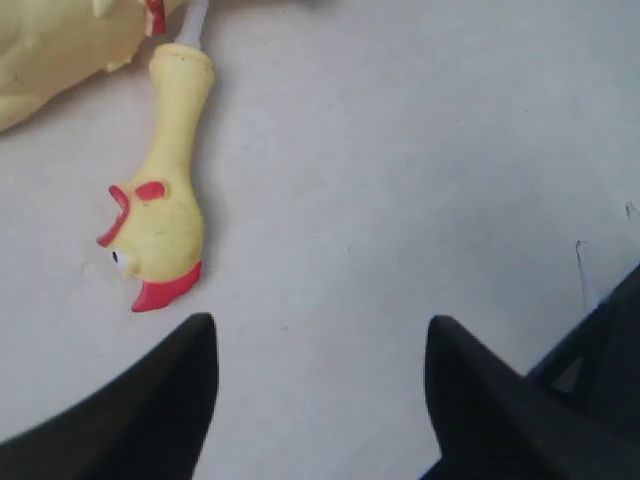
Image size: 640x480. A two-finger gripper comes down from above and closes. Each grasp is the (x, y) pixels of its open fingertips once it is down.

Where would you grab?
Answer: [[81, 194], [211, 149]]

